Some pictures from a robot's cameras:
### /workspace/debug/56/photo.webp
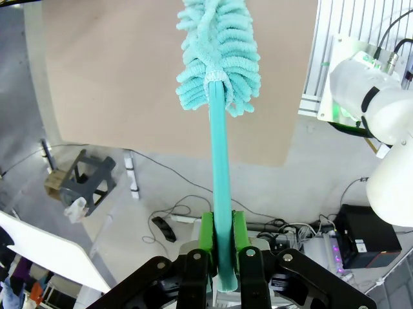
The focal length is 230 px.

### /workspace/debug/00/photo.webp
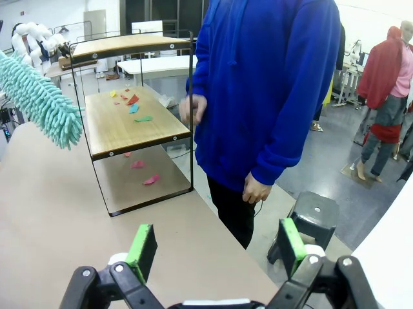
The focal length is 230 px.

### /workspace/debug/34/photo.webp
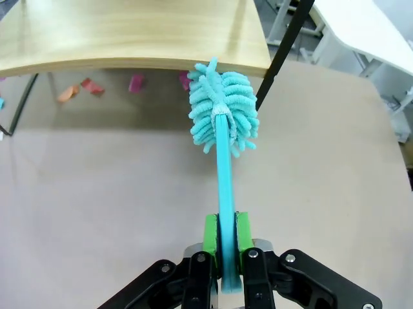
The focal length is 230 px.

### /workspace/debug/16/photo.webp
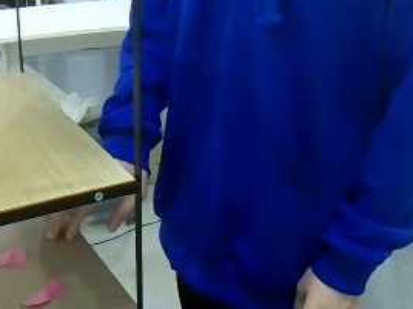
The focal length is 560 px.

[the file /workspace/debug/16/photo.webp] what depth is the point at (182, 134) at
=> 0.70 meters
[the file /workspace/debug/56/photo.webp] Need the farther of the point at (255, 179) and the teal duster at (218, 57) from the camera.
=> The point at (255, 179)
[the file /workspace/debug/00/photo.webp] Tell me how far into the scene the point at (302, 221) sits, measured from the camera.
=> 1.06 meters
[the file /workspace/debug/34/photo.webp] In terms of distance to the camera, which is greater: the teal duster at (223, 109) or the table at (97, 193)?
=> The table
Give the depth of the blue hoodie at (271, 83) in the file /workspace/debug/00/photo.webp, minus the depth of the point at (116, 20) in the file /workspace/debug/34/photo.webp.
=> 0.30 meters
